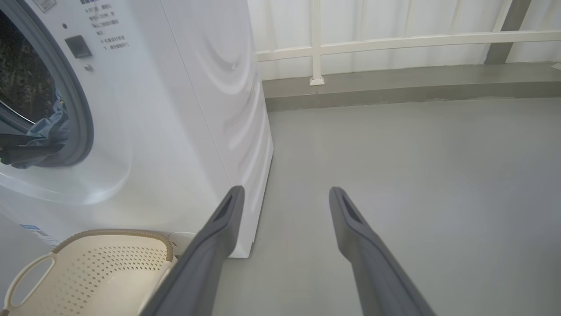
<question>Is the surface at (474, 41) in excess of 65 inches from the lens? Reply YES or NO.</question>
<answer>NO</answer>
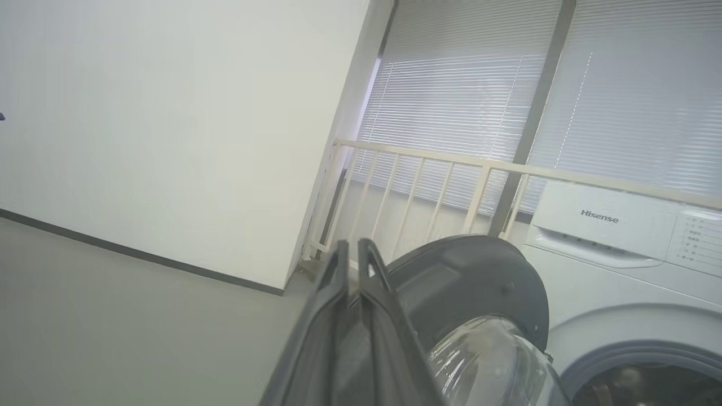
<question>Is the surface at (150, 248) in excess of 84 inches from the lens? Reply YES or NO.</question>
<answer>NO</answer>
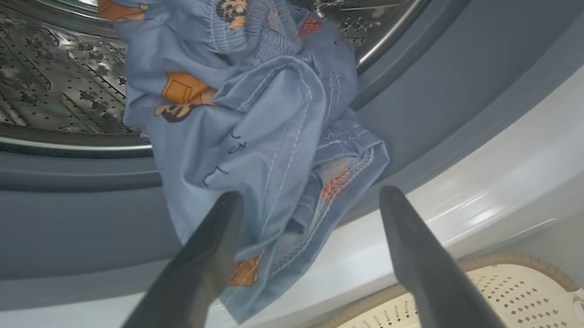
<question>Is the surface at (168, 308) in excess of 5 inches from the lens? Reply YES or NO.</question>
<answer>NO</answer>
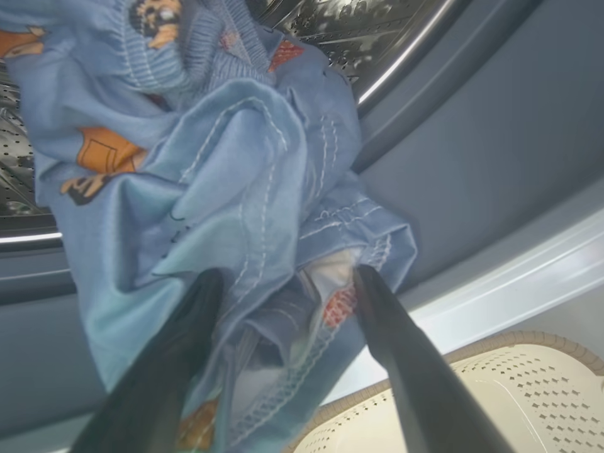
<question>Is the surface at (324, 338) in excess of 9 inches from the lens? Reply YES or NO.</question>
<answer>NO</answer>
